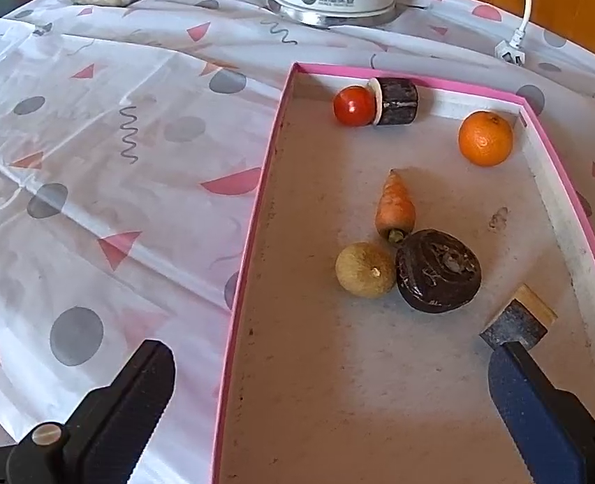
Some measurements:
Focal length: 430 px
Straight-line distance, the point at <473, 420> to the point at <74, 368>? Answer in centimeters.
18.9
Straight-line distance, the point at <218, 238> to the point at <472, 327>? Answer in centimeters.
14.3
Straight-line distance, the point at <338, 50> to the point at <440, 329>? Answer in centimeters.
25.9
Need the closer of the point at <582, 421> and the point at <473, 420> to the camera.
point at <582, 421>
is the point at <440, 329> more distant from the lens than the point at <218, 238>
No.
